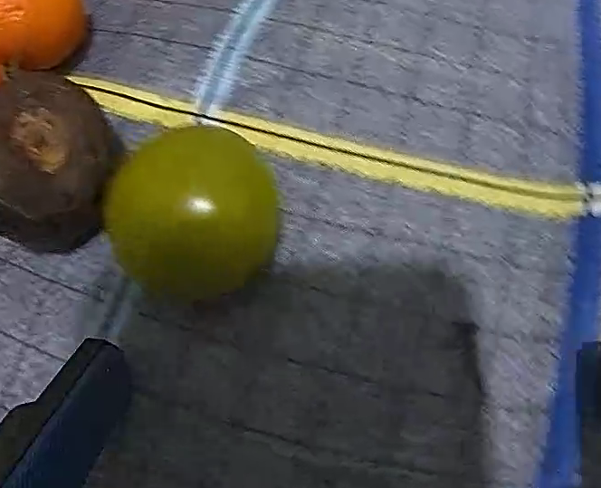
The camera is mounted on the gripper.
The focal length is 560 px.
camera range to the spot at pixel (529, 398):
11.2 centimetres.
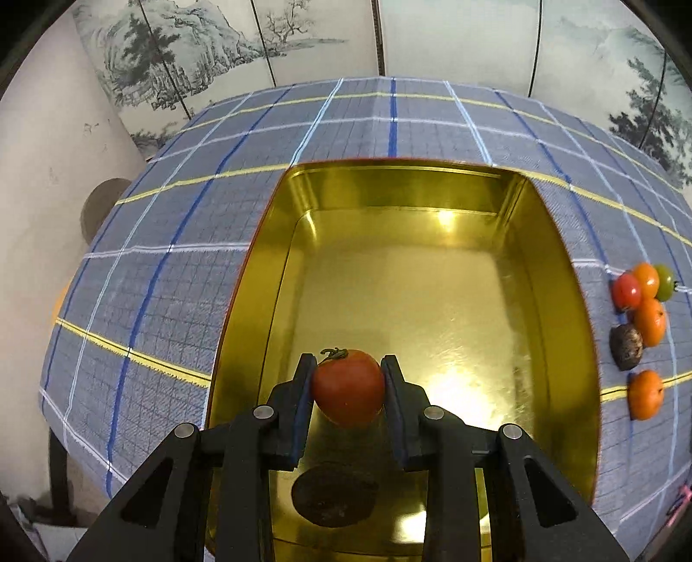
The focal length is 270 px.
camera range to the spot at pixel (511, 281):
15.8 centimetres.
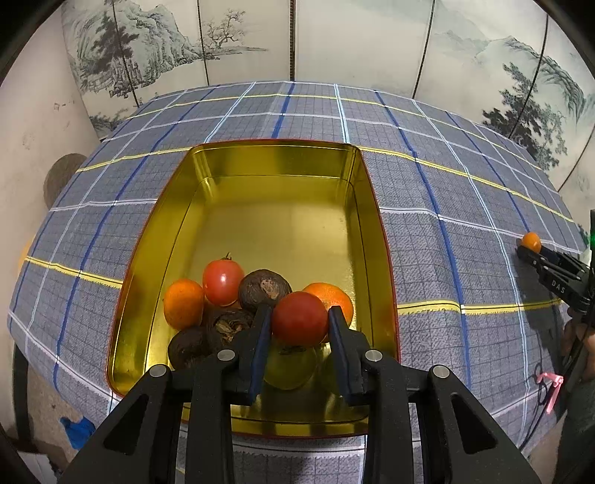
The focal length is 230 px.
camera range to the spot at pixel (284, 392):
13.4 centimetres.
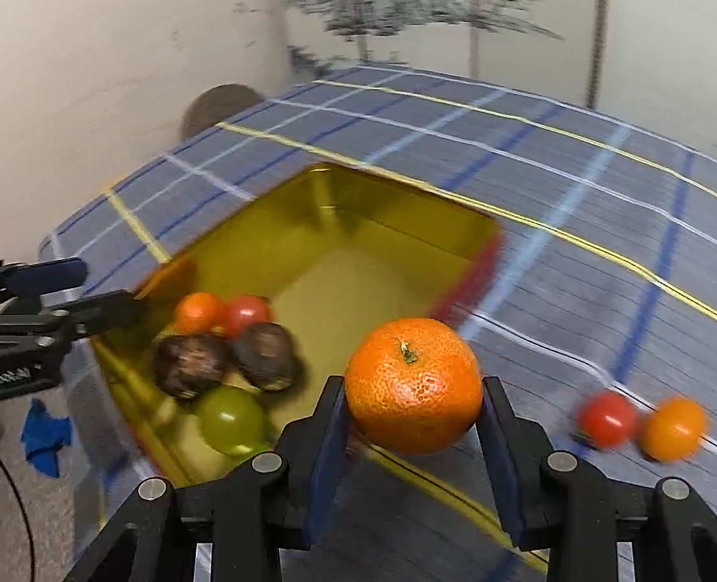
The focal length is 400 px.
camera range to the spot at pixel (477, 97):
52.4 centimetres.
